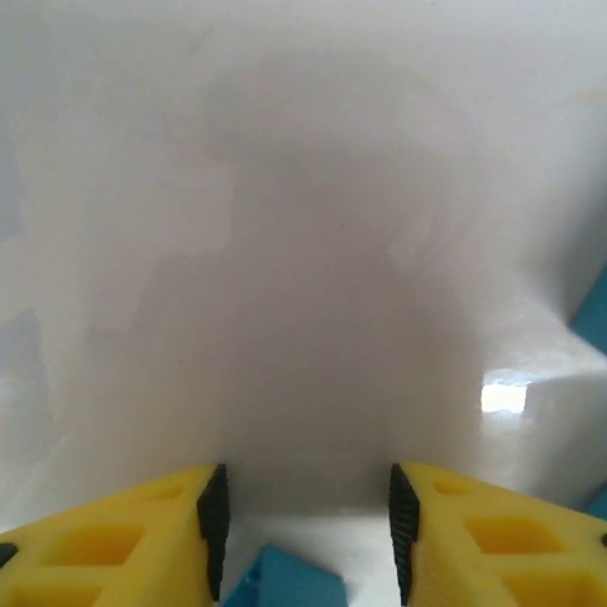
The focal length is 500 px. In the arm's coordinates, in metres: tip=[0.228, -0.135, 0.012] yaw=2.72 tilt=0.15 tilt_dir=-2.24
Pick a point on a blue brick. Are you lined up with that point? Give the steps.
Blue brick: at (286, 583)
Spot straight below the gripper: (307, 487)
Offset right in the image ~ -0.004 m
Offset up in the image ~ -0.015 m
Image right, in the arm's axes = (cos(yaw), sin(yaw)) = (cos(2.72), sin(2.72)) = (-0.912, 0.409)
Image up, in the arm's axes = (-sin(yaw), cos(yaw)) = (-0.409, -0.912)
Move = offset right * image right + offset up * image up = -0.004 * (-0.912, 0.409) + (-0.015) * (-0.409, -0.912) = (0.010, 0.012) m
Goal = tip + move = (0.228, -0.135) + (0.010, 0.012) = (0.238, -0.123) m
Distance to move = sqrt(0.010**2 + 0.012**2) = 0.016 m
Lined up (within 0.02 m)? 0.016 < 0.02, so yes
